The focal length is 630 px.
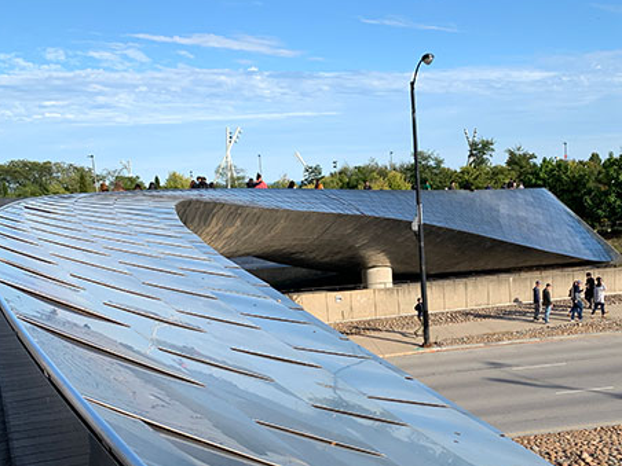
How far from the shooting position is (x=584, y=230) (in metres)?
24.8

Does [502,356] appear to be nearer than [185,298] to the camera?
No

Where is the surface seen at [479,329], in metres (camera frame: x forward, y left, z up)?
(18.43, -5.02, -2.87)

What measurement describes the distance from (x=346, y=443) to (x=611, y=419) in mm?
9094

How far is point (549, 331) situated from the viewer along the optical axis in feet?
56.6

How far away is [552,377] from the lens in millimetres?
12734

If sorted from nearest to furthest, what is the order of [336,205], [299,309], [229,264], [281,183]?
1. [299,309]
2. [229,264]
3. [336,205]
4. [281,183]

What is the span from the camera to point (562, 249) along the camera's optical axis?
23370 millimetres

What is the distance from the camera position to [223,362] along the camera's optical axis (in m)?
3.13

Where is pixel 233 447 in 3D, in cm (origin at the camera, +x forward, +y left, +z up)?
(212, 26, -72)

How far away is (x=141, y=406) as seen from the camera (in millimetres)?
2218

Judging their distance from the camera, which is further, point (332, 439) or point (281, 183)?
point (281, 183)

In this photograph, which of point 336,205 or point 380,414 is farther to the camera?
point 336,205

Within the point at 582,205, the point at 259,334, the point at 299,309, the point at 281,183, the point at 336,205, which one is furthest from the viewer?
the point at 281,183

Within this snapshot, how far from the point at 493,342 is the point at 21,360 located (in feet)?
48.7

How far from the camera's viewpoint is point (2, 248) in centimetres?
495

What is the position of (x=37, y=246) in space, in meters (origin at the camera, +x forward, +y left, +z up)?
(5.25, 2.23, -0.11)

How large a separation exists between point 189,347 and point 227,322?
0.64 metres

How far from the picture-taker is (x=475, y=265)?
2471cm

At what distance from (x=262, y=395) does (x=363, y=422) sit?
1.57 ft

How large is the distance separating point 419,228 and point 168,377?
1461 cm

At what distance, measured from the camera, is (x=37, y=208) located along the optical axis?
880 cm

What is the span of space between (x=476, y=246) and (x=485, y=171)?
25.3 metres
